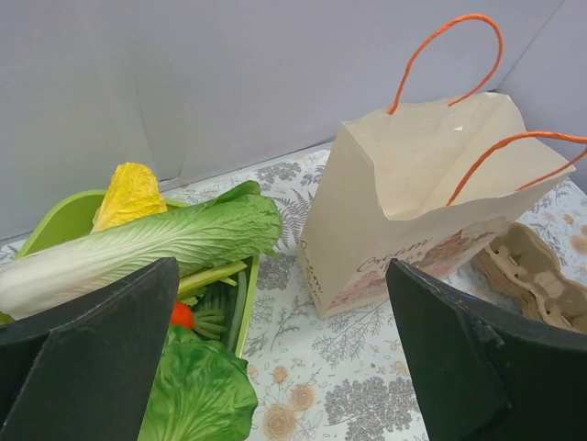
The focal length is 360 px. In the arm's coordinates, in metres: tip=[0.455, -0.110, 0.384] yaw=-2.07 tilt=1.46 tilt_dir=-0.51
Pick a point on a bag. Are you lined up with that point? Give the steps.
Bag: at (413, 202)
Spot straight below the gripper: (244, 394)
Error right in the picture ≈ 0.225 m
Error up in the picture ≈ 0.250 m
Picture right, in the arm's axes = (cos(yaw), sin(yaw)) = (cos(-2.07), sin(-2.07)) = (-0.479, -0.878)
Picture up, in the arm's axes = (-sin(yaw), cos(yaw)) = (0.878, -0.479)
Move = error right × picture right + error up × picture up = 0.225 × (-0.479, -0.878) + 0.250 × (0.878, -0.479) = (0.112, -0.317) m
New position = tip + move = (0.455, -0.110) + (0.112, -0.317) = (0.567, -0.427) m
Length of the move = √(0.112² + (-0.317)²) = 0.336 m
Lined up (within 0.02 m)? 0.336 ≥ 0.02, so no
